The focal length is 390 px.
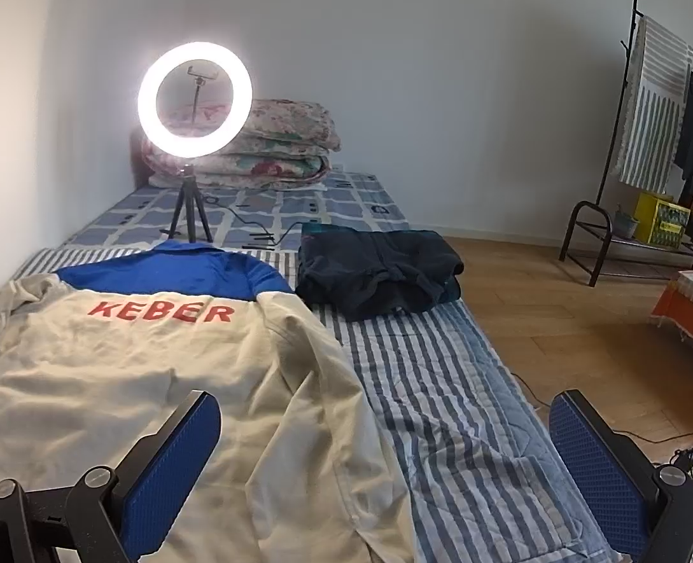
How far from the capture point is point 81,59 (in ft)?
2.580

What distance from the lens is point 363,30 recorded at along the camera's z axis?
1.636m

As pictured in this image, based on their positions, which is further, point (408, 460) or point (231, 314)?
point (231, 314)

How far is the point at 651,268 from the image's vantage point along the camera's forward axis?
2.164 metres

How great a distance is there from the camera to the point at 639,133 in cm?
170.3

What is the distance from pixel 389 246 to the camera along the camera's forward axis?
0.828 meters

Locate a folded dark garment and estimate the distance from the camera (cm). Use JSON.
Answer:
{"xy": [380, 270], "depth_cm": 73.8}

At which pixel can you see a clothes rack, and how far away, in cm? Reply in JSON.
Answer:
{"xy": [622, 105], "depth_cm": 183.8}

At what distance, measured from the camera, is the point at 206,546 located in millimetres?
287

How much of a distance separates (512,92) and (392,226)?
127.2cm

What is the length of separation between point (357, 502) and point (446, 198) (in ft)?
6.376

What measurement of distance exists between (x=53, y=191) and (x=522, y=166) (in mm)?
2208

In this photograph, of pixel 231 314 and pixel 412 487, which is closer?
pixel 412 487

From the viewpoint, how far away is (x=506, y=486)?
372mm

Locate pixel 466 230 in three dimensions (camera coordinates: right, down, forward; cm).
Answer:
(68.6, -29.5, 218.5)

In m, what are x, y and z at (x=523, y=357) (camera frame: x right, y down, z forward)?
(0.551, 0.241, 1.133)

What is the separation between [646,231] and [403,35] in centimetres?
188.5

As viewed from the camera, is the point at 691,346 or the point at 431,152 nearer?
the point at 691,346

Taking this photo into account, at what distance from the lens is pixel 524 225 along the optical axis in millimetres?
2209
